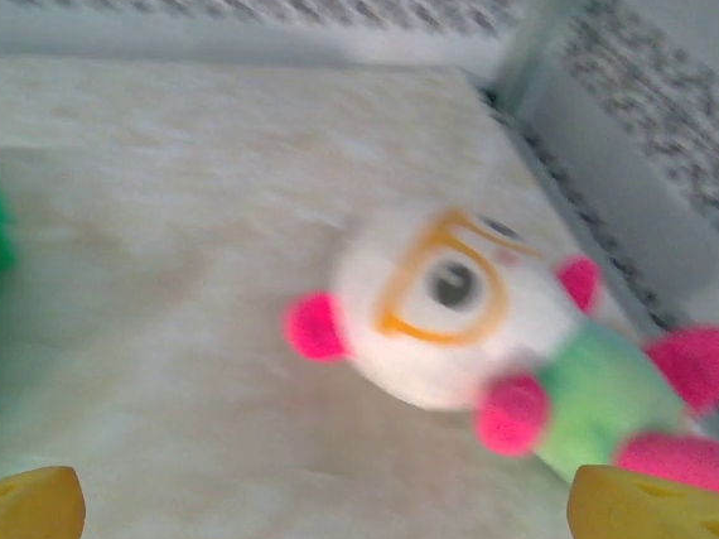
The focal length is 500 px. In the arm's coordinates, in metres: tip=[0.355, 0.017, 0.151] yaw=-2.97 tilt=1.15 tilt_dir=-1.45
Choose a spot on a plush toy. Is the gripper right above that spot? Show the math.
Plush toy: at (476, 313)
Spot straight below the gripper: below the picture
Gap right in the picture ≈ 0.074 m
Gap up in the picture ≈ 0.101 m
Picture right, in the arm's axes = (cos(yaw), sin(yaw)) = (cos(-2.97), sin(-2.97)) = (-0.985, -0.171)
Picture up, in the arm's axes = (-sin(yaw), cos(yaw)) = (0.171, -0.985)
Move = gap right × picture right + gap up × picture up = 0.074 × (-0.985, -0.171) + 0.101 × (0.171, -0.985) = (-0.056, -0.112) m
Target = tip + move = (0.355, 0.017) + (-0.056, -0.112) = (0.299, -0.095) m
Length of the move = √((-0.056)² + (-0.112)²) = 0.125 m
Lined up (within 0.02 m)? 0.125 ≥ 0.02, so no
